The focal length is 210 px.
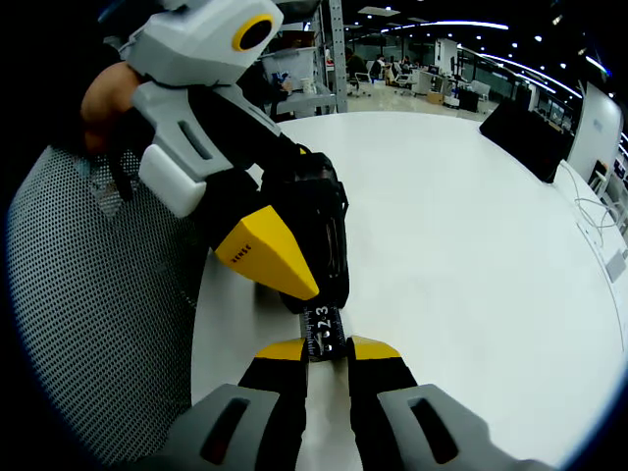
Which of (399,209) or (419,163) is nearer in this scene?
(399,209)

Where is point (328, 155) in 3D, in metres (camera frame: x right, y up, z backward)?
(0.008, 0.124, -0.284)

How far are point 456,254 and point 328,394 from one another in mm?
153

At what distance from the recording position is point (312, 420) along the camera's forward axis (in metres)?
0.092

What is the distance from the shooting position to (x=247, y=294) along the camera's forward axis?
0.153 meters

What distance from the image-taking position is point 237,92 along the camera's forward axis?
0.392 feet

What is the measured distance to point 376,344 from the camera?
92 millimetres

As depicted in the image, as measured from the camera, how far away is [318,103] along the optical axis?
2.634 feet

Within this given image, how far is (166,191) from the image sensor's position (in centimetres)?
6.1

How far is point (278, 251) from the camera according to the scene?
0.276 feet

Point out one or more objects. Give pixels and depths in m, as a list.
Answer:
- blade [322,330]: 0.115 m
- tape measure [320,221]: 0.101 m

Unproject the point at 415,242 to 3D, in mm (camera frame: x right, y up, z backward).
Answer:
(82, -1, -172)

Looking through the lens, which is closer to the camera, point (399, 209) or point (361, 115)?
point (399, 209)

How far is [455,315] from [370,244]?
0.093 metres

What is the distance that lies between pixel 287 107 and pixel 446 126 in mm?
695

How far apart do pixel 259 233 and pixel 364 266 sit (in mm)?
103

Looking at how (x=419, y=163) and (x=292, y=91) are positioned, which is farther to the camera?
(x=292, y=91)

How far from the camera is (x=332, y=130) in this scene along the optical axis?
35.1 centimetres
